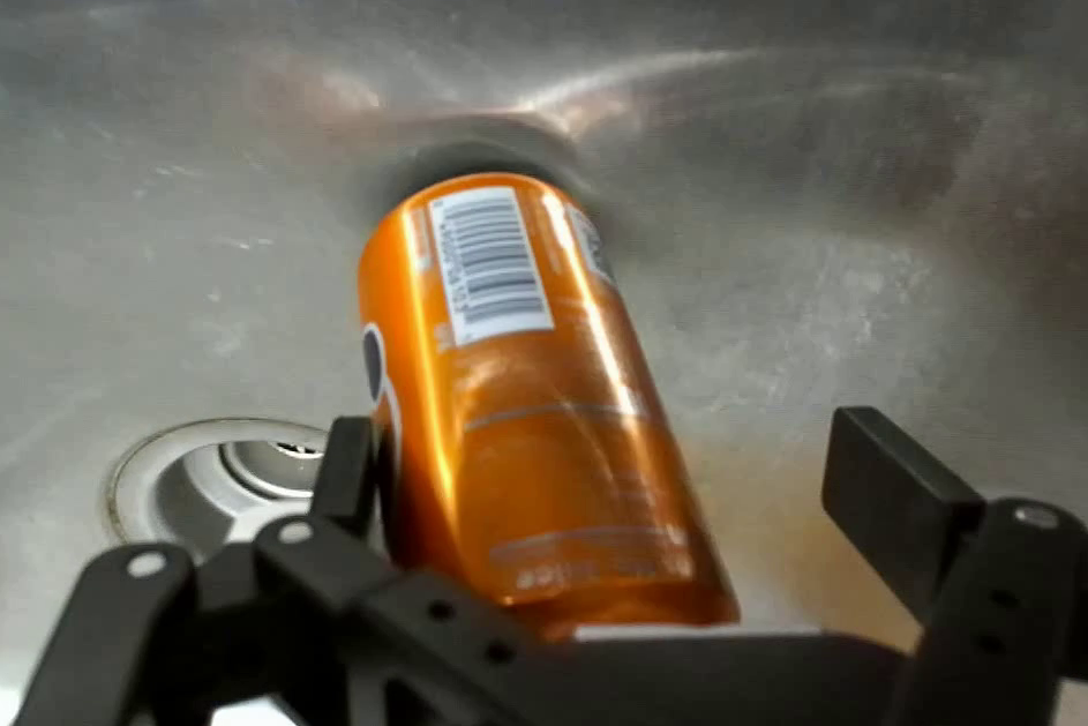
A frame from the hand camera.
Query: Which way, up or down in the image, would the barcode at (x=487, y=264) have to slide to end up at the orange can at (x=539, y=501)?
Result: Down
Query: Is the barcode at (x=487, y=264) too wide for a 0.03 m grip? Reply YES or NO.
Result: NO
